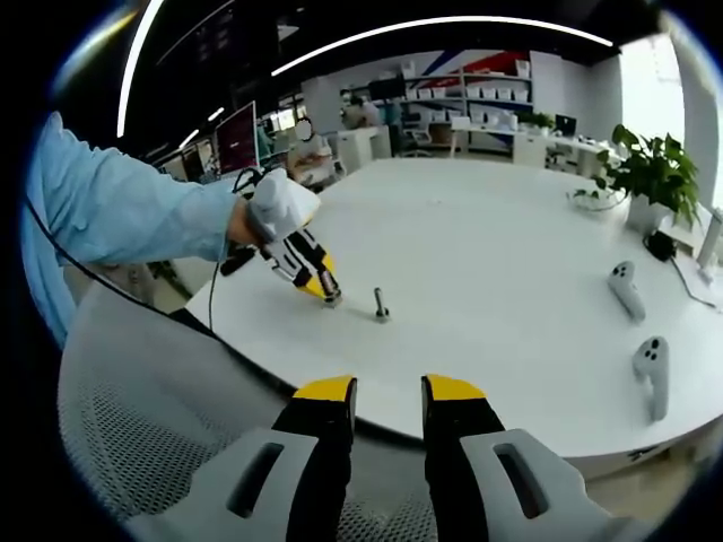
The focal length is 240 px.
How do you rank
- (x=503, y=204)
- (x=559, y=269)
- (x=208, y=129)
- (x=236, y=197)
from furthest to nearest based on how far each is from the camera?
(x=208, y=129) > (x=503, y=204) > (x=559, y=269) > (x=236, y=197)

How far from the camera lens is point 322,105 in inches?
188.54

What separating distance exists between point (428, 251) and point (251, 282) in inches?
15.64

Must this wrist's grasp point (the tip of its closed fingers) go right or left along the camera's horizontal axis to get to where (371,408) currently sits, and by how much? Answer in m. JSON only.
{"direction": "left", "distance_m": 0.021}

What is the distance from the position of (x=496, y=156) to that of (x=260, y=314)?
203.50 inches

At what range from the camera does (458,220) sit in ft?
1.827

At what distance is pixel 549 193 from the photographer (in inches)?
25.35

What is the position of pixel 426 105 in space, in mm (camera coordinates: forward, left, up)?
(4517, -1093, 3862)

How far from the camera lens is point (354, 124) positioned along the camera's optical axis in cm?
431.7

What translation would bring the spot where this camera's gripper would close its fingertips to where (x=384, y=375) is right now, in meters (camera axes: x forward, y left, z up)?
(0.152, 0.005, -0.075)

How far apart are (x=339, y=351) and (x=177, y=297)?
109.84 inches

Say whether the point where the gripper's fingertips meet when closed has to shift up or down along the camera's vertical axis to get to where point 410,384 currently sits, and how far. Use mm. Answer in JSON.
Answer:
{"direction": "down", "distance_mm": 81}

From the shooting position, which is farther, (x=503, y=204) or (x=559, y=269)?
(x=503, y=204)

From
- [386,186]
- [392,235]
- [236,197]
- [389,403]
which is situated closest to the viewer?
[389,403]

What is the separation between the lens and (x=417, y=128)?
4479mm

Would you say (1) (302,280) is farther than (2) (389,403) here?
Yes

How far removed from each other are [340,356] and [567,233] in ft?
1.893

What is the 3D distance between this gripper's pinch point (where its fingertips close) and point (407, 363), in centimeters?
17.4

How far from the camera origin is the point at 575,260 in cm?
37.3

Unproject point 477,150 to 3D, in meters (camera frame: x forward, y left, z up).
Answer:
(4.515, -2.173, 2.684)

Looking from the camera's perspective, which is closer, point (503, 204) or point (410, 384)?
point (410, 384)

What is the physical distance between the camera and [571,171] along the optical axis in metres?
2.945

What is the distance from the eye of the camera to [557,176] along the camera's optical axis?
0.790 meters

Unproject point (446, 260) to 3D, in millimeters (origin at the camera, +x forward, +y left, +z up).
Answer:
(442, -128, 21)

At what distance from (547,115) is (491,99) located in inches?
87.91

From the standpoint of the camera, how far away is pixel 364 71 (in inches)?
167.08

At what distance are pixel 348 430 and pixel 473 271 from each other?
37.8 centimetres
